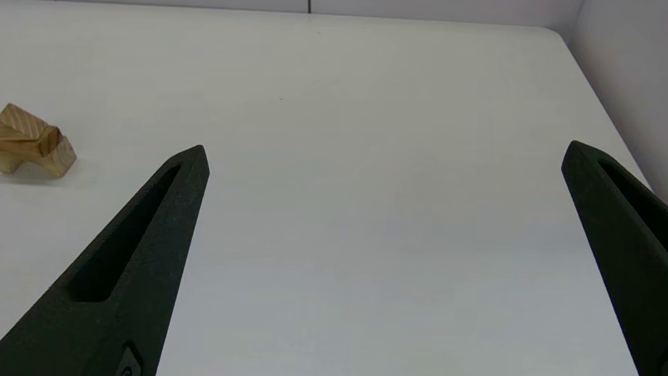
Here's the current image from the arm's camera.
Which is further off, point (352, 21) or point (19, 239)?
Point (352, 21) is deeper.
Which is farther away in this picture, point (223, 260) or point (466, 16)?
Point (466, 16), I'd say.
Looking at this photo, what's the depth of point (30, 180)? Round it.
I'd estimate 43 cm.
